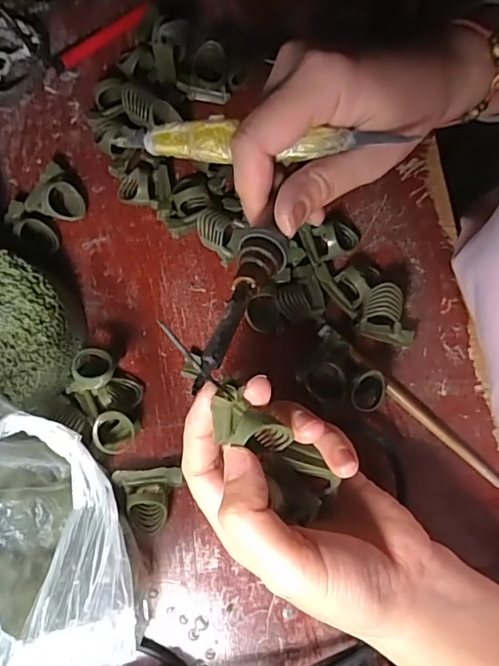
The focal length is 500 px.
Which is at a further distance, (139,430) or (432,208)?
(432,208)

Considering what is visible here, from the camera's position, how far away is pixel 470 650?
0.211m

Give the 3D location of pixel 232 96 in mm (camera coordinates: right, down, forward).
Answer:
(-13, -169, 382)

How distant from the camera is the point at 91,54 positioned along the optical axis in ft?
1.270

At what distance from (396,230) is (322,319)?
0.086 meters

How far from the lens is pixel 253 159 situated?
0.776ft

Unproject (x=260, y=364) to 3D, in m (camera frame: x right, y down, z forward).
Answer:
(0.006, 0.021, 0.320)

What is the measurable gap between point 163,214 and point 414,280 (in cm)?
17.1

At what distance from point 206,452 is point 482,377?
0.623ft

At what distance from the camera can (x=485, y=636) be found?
215 mm

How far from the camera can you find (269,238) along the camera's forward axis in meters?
0.230

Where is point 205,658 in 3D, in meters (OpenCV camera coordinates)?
(-0.025, 0.184, 0.267)

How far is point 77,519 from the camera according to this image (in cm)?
20.4

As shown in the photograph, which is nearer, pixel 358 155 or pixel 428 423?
pixel 358 155

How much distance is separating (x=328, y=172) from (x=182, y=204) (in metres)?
0.129

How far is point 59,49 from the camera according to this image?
392 millimetres

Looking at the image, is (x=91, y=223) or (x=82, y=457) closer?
(x=82, y=457)

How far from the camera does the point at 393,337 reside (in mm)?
313

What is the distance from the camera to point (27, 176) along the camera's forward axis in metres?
0.360

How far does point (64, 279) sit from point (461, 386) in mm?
264

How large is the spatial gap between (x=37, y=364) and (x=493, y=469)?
0.897 feet

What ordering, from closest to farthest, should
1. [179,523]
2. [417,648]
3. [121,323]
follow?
[417,648], [179,523], [121,323]

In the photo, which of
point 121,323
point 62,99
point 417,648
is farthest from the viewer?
point 62,99
